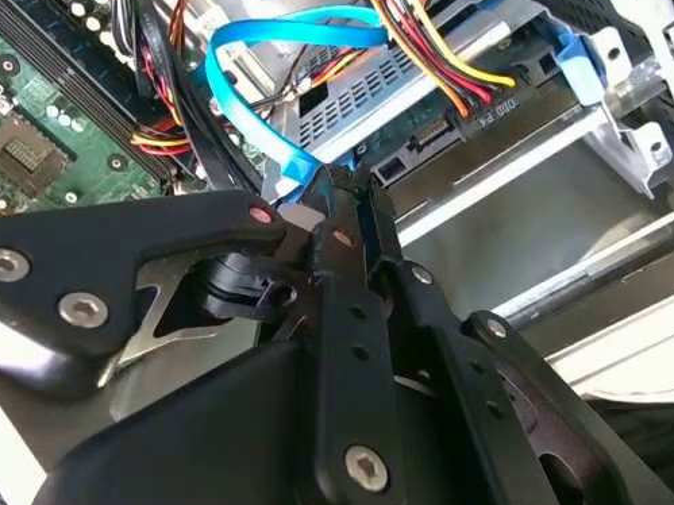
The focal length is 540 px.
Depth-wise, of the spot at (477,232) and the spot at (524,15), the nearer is the spot at (524,15).
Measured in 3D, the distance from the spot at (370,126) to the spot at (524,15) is 55 mm.
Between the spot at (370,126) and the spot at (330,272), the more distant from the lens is the spot at (370,126).
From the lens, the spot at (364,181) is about 154 mm away.
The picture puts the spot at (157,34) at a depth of 219 mm.
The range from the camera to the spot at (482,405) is 85 mm.
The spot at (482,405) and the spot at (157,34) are 202 mm apart.
